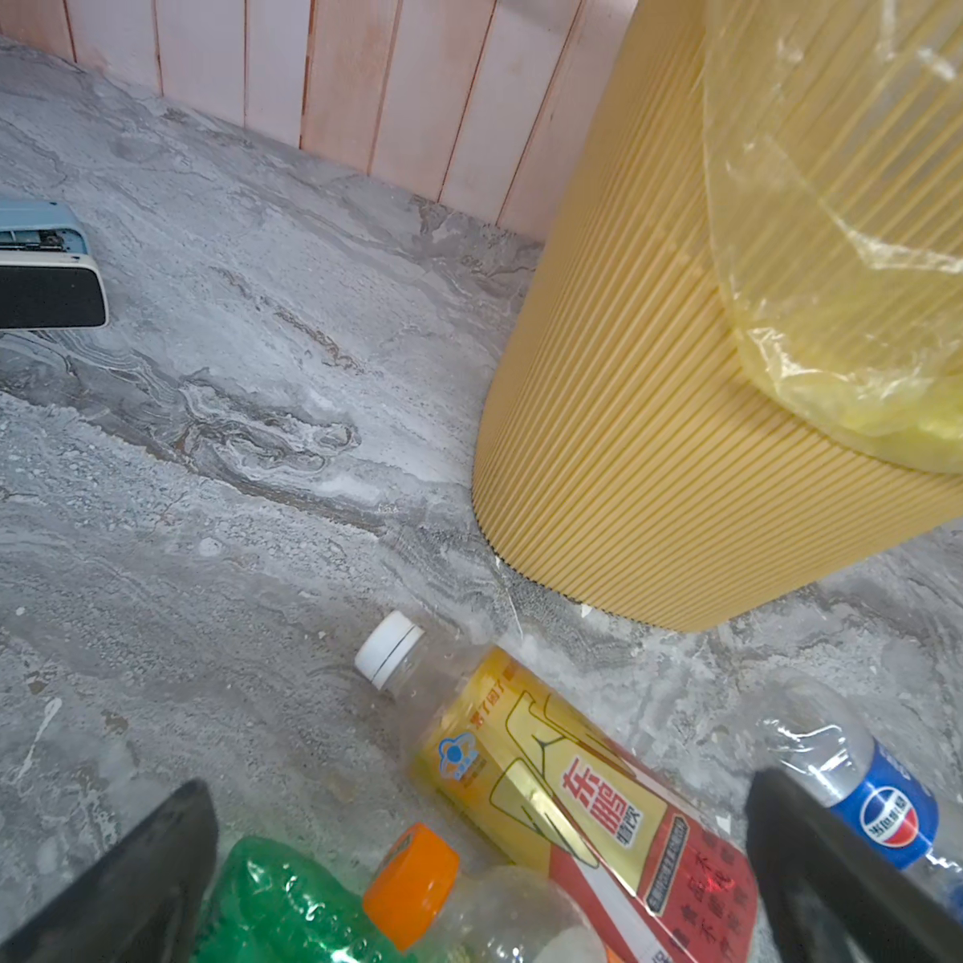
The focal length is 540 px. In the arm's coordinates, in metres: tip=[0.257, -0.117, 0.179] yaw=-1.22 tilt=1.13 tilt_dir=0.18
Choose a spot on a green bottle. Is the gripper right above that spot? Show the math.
Green bottle: pixel (285, 909)
Where the gripper would land: (336, 876)
Error right in the image ≈ -0.021 m
Error up in the image ≈ -0.010 m
Image right, in the arm's axes = (cos(yaw), sin(yaw)) = (cos(-1.22), sin(-1.22)) = (0.344, -0.939)
Image up, in the arm's axes = (-sin(yaw), cos(yaw)) = (0.939, 0.344)
Move = error right * image right + error up * image up = -0.021 * (0.344, -0.939) + (-0.010) * (0.939, 0.344) = (-0.017, 0.016) m
Target = tip + move = (0.257, -0.117) + (-0.017, 0.016) = (0.240, -0.101) m
Distance to move = sqrt((-0.017)^2 + 0.016^2) = 0.023 m
Lined up (within 0.02 m)? 0.023 >= 0.02, so no
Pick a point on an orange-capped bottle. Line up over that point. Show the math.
Orange-capped bottle: pixel (419, 883)
Where the gripper would land: (336, 876)
Error right in the image ≈ 0.016 m
Error up in the image ≈ -0.006 m
Image right, in the arm's axes = (cos(yaw), sin(yaw)) = (cos(-1.22), sin(-1.22)) = (0.344, -0.939)
Image up, in the arm's axes = (-sin(yaw), cos(yaw)) = (0.939, 0.344)
Move = error right * image right + error up * image up = 0.016 * (0.344, -0.939) + (-0.006) * (0.939, 0.344) = (0.000, -0.017) m
Target = tip + move = (0.257, -0.117) + (0.000, -0.017) = (0.257, -0.134) m
Distance to move = sqrt(0.000^2 + (-0.017)^2) = 0.017 m
Lined up to begin with (within 0.02 m)? 0.017 < 0.02, so yes
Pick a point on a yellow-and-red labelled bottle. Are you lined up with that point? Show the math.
Yellow-and-red labelled bottle: pixel (578, 801)
Where the gripper would land: (336, 876)
Error right in the image ≈ 0.080 m
Error up in the image ≈ 0.020 m
Image right, in the arm's axes = (cos(yaw), sin(yaw)) = (cos(-1.22), sin(-1.22)) = (0.344, -0.939)
Image up, in the arm's axes = (-sin(yaw), cos(yaw)) = (0.939, 0.344)
Move = error right * image right + error up * image up = 0.080 * (0.344, -0.939) + 0.020 * (0.939, 0.344) = (0.046, -0.068) m
Target = tip + move = (0.257, -0.117) + (0.046, -0.068) = (0.303, -0.185) m
Distance to move = sqrt(0.046^2 + (-0.068)^2) = 0.082 m
Lined up (within 0.02 m)? 0.082 >= 0.02, so no
